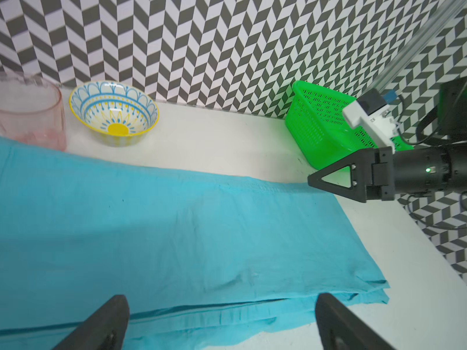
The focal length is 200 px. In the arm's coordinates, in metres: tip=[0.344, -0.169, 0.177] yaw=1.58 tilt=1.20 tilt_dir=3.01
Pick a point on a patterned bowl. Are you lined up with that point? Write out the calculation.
Patterned bowl: at (118, 112)
Where the gripper would land if it went straight down: (155, 330)
Offset right in the picture: about -0.123 m
Offset up in the picture: about 0.311 m
Picture right, in the arm's axes = (cos(yaw), sin(yaw)) = (cos(1.58), sin(1.58)) = (-0.009, 1.000)
Picture up, in the arm's axes = (-sin(yaw), cos(yaw)) = (-1.000, -0.009)
Move = offset right * picture right + offset up * picture up = -0.123 * (-0.009, 1.000) + 0.311 * (-1.000, -0.009) = (-0.310, -0.126) m
Target = tip + move = (0.344, -0.169) + (-0.310, -0.126) = (0.034, -0.295) m
Distance to move = sqrt((-0.310)^2 + (-0.126)^2) = 0.335 m
Lined up (within 0.02 m)? 0.335 >= 0.02, so no
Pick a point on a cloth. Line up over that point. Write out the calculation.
Cloth: at (221, 253)
Where the gripper would land if it went straight down: (155, 330)
Offset right in the picture: about 0.082 m
Offset up in the picture: about 0.088 m
Picture right, in the arm's axes = (cos(yaw), sin(yaw)) = (cos(1.58), sin(1.58)) = (-0.009, 1.000)
Picture up, in the arm's axes = (-sin(yaw), cos(yaw)) = (-1.000, -0.009)
Move = offset right * picture right + offset up * picture up = 0.082 * (-0.009, 1.000) + 0.088 * (-1.000, -0.009) = (-0.089, 0.081) m
Target = tip + move = (0.344, -0.169) + (-0.089, 0.081) = (0.255, -0.088) m
Distance to move = sqrt((-0.089)^2 + 0.081^2) = 0.120 m
Lined up before moving (within 0.02 m)? 0.120 >= 0.02, so no
